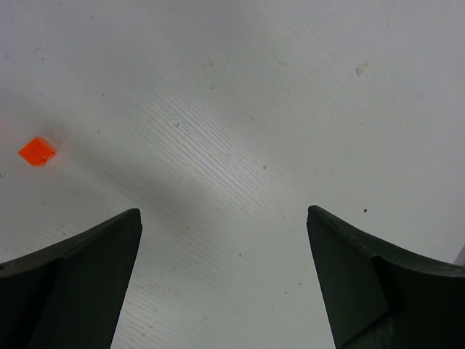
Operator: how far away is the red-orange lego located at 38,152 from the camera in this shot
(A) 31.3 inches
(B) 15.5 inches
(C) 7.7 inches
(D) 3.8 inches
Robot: C
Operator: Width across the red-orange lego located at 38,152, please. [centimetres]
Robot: 1.7 centimetres
